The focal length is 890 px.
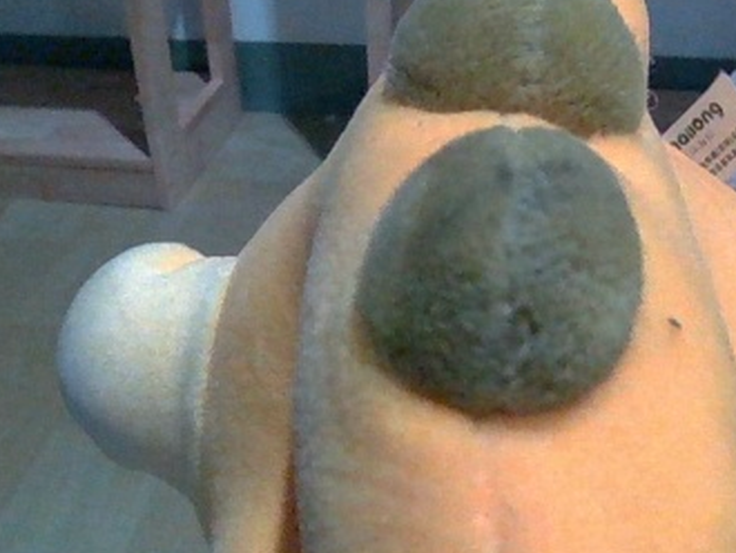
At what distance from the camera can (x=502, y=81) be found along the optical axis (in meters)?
0.080

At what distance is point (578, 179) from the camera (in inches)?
2.75

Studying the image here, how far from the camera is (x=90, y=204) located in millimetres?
1216

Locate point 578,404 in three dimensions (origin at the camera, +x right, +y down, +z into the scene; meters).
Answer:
(0.016, 0.010, 0.068)

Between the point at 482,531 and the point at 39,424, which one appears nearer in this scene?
the point at 482,531

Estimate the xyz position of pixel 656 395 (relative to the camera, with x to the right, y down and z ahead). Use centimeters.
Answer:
(2.3, 0.9, 7.0)

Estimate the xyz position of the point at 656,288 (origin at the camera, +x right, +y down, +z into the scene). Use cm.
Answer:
(2.4, 0.1, 7.4)

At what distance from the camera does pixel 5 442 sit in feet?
2.784

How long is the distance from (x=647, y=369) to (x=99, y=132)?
4.124 feet

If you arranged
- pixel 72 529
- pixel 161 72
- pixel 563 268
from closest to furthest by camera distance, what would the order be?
pixel 563 268 → pixel 72 529 → pixel 161 72

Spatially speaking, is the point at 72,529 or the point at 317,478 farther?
the point at 72,529

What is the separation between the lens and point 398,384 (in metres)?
0.070

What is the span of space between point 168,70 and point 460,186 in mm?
1128

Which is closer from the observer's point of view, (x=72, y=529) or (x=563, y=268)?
(x=563, y=268)

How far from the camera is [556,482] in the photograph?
0.066 metres

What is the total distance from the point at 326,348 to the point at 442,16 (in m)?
0.034

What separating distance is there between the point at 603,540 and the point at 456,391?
0.015 m

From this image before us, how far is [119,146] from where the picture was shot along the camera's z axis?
3.966 ft

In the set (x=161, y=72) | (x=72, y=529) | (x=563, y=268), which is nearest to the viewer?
(x=563, y=268)

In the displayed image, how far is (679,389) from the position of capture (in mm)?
71

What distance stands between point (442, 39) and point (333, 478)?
4.1cm

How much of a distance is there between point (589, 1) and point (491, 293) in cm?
3.7

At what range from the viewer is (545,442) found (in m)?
0.067
